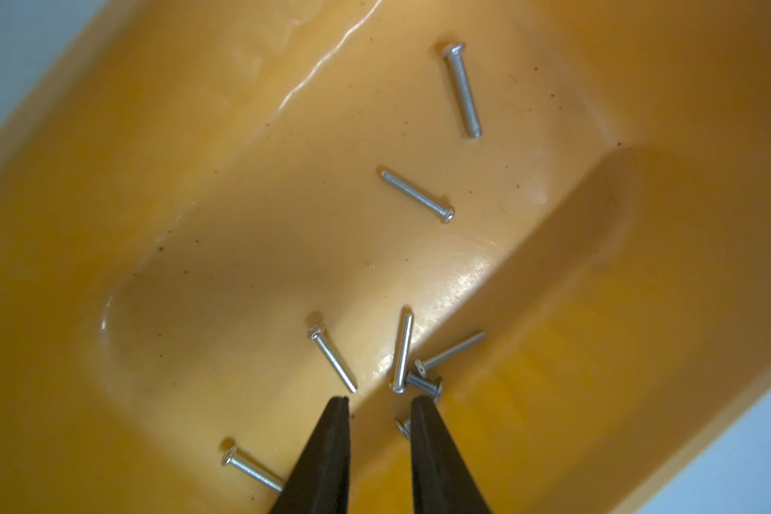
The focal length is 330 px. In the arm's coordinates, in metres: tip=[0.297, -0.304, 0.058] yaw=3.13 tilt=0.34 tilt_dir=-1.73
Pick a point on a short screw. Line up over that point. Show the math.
Short screw: pixel (455, 50)
Where the gripper would land: (377, 334)
Error right in the image ≈ 0.029 m
Error up in the image ≈ 0.107 m
Image right, in the arm's axes = (cos(yaw), sin(yaw)) = (cos(3.13), sin(3.13)) = (-1.000, 0.012)
Image up, in the arm's axes = (-sin(yaw), cos(yaw)) = (-0.012, -1.000)
Move = error right × image right + error up × image up = 0.029 × (-1.000, 0.012) + 0.107 × (-0.012, -1.000) = (-0.030, -0.107) m
New position = tip + move = (0.297, -0.304) + (-0.030, -0.107) = (0.267, -0.411) m
Distance to move = √((-0.030)² + (-0.107)²) = 0.111 m
Lined up before moving (within 0.02 m)? 0.111 ≥ 0.02, so no
